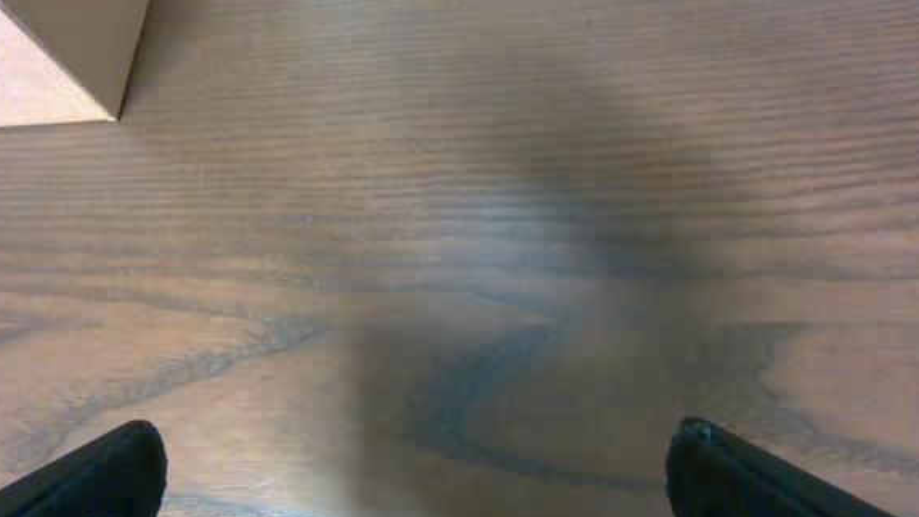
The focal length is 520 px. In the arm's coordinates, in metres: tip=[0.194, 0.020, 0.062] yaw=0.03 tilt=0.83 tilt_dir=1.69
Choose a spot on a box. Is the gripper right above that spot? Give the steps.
Box: at (18, 48)
Spot straight below the gripper: (436, 474)
Offset right in the picture ≈ -0.148 m
Offset up in the picture ≈ 0.143 m
Picture right, in the arm's axes = (cos(yaw), sin(yaw)) = (cos(0.03), sin(0.03)) = (1.000, 0.030)
Picture up, in the arm's axes = (-sin(yaw), cos(yaw)) = (-0.030, 1.000)
Move = offset right × picture right + offset up × picture up = -0.148 × (1.000, 0.030) + 0.143 × (-0.030, 1.000) = (-0.152, 0.139) m
Goal = tip + move = (0.194, 0.020) + (-0.152, 0.139) = (0.042, 0.159) m
Length of the move = √((-0.152)² + 0.139²) = 0.206 m
Lined up (within 0.02 m)? 0.206 ≥ 0.02, so no
